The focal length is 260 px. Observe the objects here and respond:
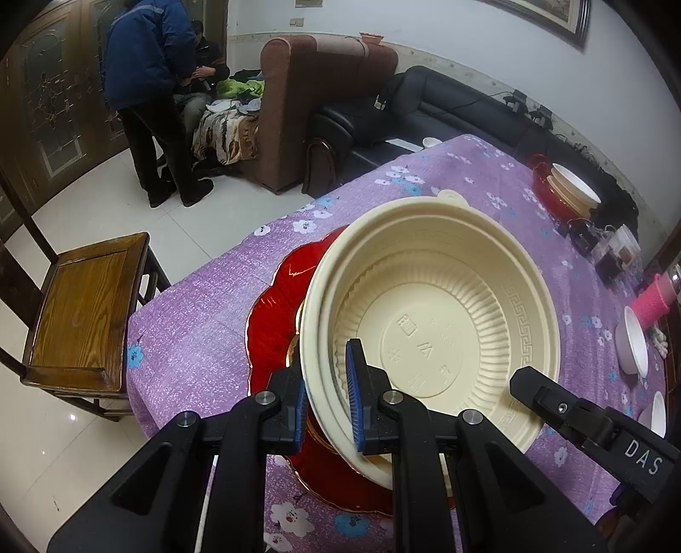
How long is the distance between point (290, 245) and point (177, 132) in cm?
133.1

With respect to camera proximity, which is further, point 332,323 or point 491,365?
point 491,365

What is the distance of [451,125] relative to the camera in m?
1.174

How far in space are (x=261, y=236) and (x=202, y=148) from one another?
1731mm

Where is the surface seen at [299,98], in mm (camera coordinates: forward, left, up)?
(1028, 134, 859)

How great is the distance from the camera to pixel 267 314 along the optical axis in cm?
14.5

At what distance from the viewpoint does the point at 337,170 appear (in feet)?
4.134

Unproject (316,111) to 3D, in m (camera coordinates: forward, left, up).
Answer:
(1.146, 0.059, 0.855)

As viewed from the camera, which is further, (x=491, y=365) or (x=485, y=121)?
(x=485, y=121)

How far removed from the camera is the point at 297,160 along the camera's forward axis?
1.354 metres

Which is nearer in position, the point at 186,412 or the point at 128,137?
the point at 186,412

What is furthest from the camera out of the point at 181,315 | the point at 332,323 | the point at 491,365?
the point at 181,315

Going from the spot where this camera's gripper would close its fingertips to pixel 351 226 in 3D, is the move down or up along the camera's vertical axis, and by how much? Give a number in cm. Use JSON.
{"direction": "up", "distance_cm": 5.9}

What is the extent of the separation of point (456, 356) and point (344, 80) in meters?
1.470

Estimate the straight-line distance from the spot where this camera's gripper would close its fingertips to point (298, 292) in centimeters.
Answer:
4.5

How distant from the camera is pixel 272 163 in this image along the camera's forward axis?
4.254 feet

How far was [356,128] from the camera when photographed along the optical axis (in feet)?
3.601

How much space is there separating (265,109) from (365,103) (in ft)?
1.878

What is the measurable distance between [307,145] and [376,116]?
40.7cm

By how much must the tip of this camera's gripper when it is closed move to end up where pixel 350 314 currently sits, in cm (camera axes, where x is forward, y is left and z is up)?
(0.3, -1.2, 1.7)

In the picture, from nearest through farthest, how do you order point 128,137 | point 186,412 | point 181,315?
1. point 186,412
2. point 181,315
3. point 128,137

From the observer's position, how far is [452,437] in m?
0.063

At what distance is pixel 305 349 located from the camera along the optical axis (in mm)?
91

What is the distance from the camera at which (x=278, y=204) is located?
1422 millimetres

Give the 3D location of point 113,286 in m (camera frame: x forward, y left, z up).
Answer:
(0.458, 0.494, -0.016)

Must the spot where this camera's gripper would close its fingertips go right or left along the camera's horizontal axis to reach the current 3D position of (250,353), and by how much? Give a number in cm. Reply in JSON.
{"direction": "left", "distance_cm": 4.0}

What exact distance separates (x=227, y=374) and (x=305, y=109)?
1.315 meters
